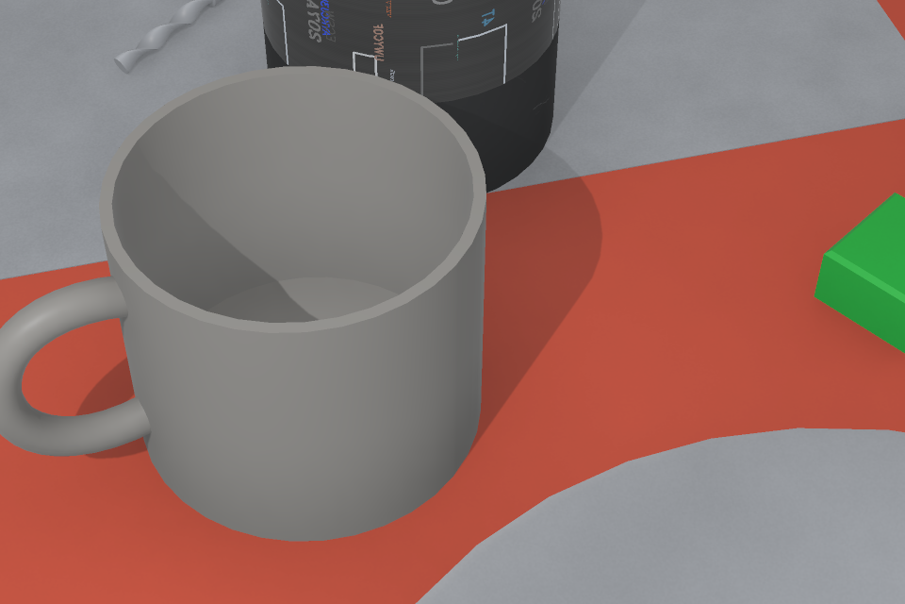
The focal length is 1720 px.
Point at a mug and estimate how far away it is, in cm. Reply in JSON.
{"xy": [283, 244], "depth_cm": 47.5}
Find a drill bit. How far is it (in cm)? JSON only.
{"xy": [162, 33], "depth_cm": 55.9}
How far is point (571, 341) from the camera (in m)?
0.475
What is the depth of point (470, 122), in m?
0.491
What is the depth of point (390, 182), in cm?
45.1
